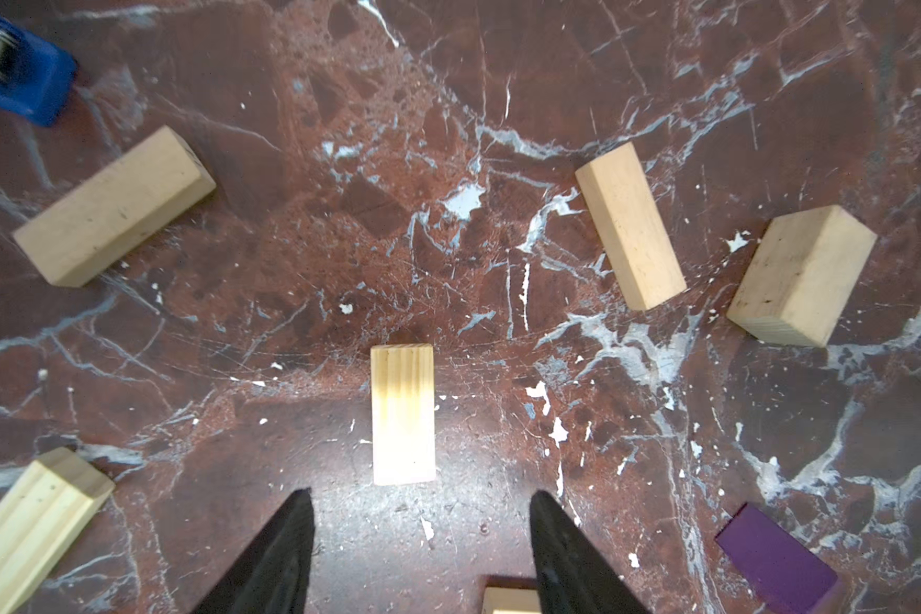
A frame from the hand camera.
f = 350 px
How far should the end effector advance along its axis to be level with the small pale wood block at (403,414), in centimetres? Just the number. 6.7
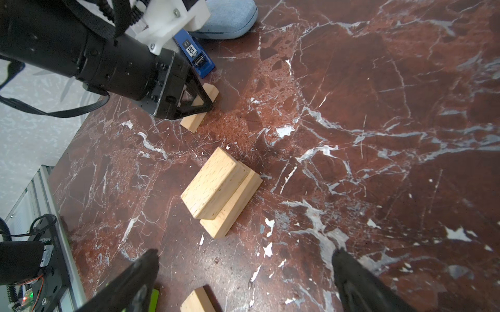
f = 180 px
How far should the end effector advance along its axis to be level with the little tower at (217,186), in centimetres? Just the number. 6.8
